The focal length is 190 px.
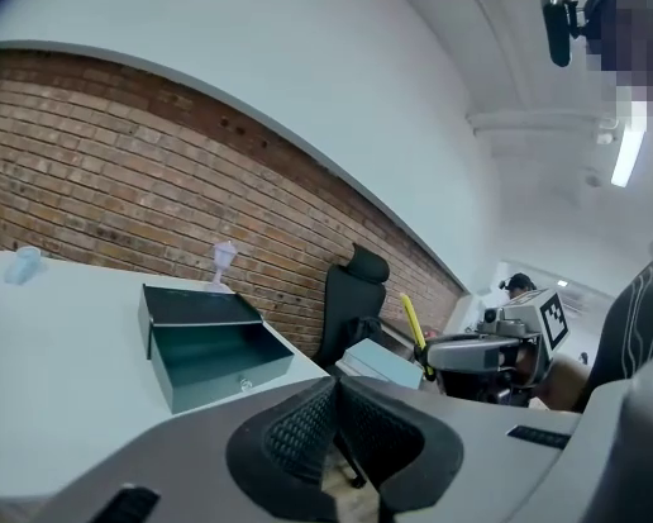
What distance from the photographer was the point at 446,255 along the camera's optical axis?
5.062 ft

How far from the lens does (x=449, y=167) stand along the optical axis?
1.298 meters

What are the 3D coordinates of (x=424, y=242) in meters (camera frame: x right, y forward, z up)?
(0.719, 1.319, 0.152)

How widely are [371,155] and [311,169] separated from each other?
1.012 ft

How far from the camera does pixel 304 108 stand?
0.683 meters

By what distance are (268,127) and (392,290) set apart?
4.416ft

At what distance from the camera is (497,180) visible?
6.580 feet

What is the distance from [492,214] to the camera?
207.4 cm

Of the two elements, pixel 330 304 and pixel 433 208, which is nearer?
pixel 330 304

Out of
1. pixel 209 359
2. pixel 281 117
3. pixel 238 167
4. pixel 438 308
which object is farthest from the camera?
pixel 438 308

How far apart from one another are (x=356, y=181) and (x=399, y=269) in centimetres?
81.6

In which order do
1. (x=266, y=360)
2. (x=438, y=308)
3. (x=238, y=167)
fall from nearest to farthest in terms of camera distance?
(x=266, y=360), (x=238, y=167), (x=438, y=308)

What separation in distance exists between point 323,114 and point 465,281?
7.470 ft

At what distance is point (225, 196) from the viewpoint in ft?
2.415

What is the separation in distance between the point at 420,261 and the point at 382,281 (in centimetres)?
70.8

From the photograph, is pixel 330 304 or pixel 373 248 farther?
pixel 373 248

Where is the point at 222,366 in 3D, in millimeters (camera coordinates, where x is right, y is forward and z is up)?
(-197, 298, -191)

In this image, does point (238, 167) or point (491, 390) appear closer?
point (491, 390)

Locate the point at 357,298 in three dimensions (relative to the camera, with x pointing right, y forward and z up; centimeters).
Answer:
(16.2, 97.3, -19.1)

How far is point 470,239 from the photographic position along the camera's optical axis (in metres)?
1.779

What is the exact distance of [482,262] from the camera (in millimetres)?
2229

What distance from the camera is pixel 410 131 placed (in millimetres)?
1009

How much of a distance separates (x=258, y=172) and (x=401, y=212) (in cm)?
82.0
